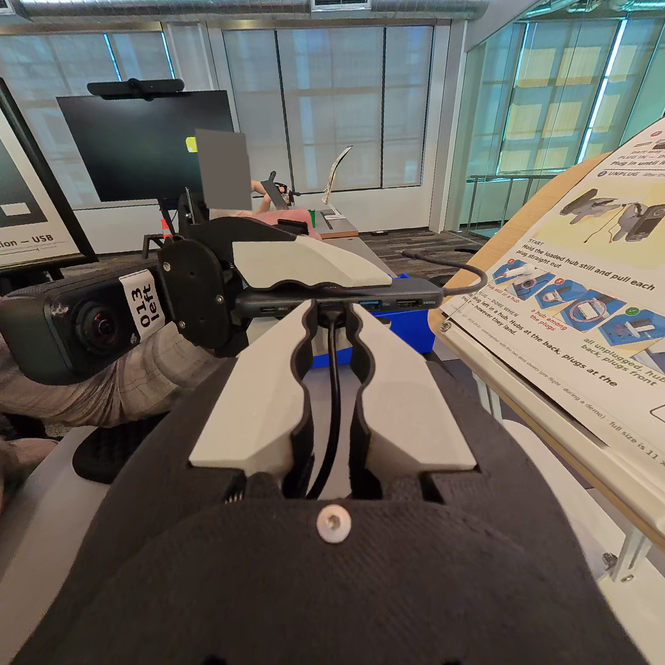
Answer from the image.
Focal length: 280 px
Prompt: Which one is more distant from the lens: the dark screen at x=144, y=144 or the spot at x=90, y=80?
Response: the spot at x=90, y=80

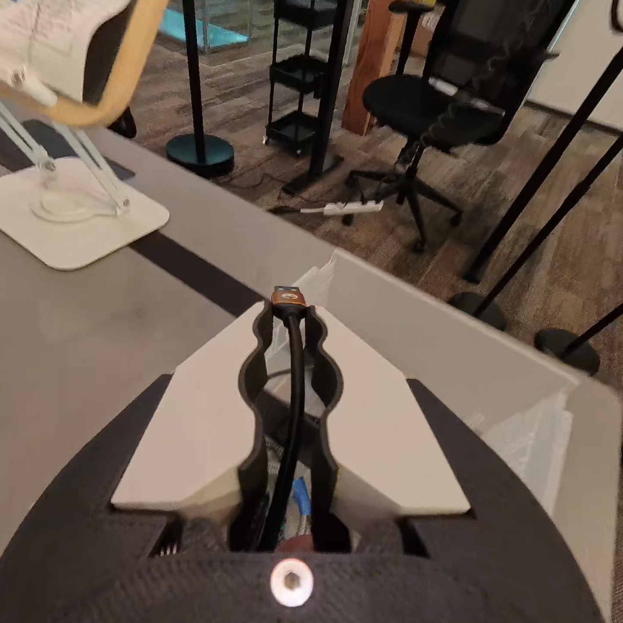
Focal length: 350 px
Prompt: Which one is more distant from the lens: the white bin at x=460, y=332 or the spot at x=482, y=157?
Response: the spot at x=482, y=157

